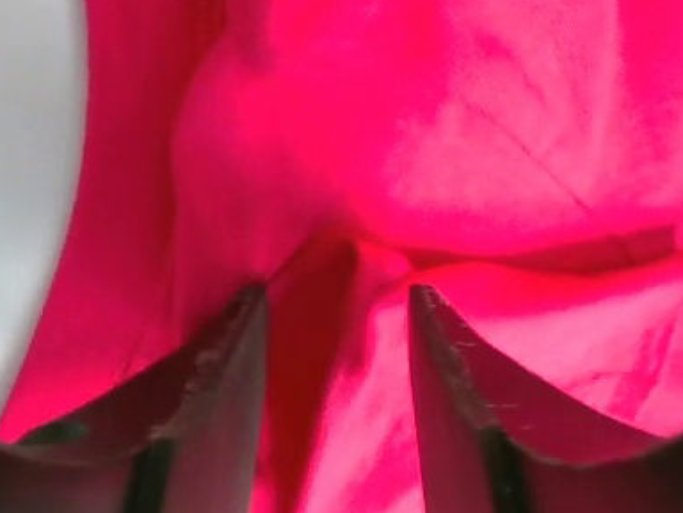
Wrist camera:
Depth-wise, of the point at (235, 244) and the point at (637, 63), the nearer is the point at (235, 244).
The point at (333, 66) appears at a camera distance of 11.7 centimeters.
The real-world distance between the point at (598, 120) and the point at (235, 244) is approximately 9.8 centimeters.
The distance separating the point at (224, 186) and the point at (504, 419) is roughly 6.5 centimeters.
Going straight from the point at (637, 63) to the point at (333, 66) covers 8.8 centimeters.
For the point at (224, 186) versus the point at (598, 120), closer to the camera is the point at (224, 186).
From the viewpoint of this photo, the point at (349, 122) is 12.7 centimeters away.
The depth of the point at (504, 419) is 8.0 centimeters.
